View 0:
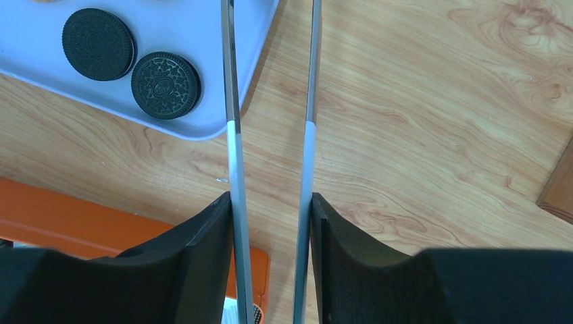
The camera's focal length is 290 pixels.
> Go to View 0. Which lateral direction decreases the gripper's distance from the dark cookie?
Left.
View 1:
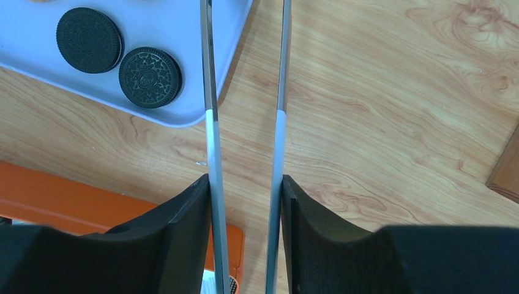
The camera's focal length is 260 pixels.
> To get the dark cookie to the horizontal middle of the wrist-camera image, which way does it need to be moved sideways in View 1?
Right.
